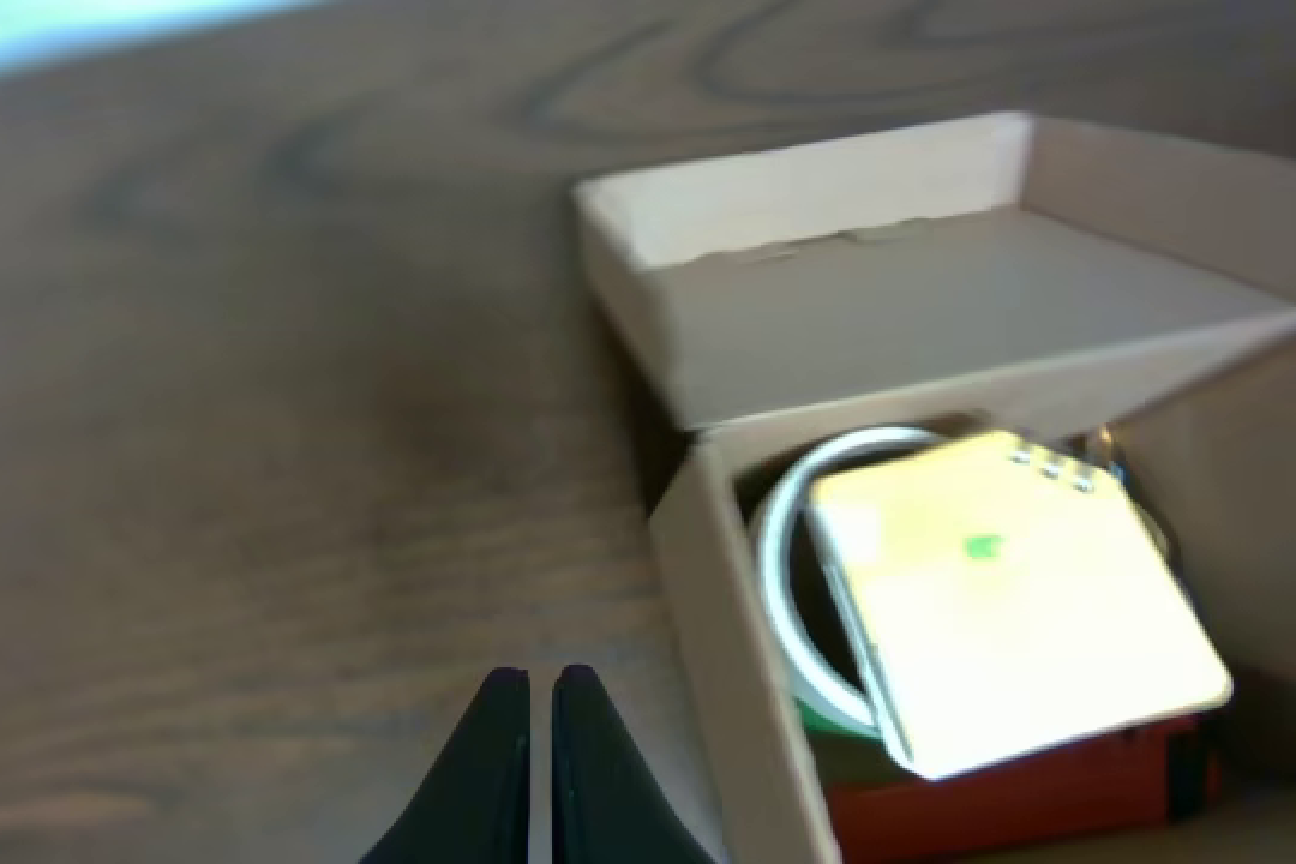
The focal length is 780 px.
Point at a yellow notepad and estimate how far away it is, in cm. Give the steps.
Position in the image: (1035, 646)
Opposite edges: (975, 438), (1058, 742)
Apparent size = sqrt((1058 - 975)^2 + (742 - 438)^2) = 315 px
Real size ≈ 7.8 cm
Depth = focal length * real size / apparent size = 780 * 7.8 / 315 = 19.3 cm
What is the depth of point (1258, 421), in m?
0.25
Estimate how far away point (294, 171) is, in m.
0.35
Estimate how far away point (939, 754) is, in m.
0.19
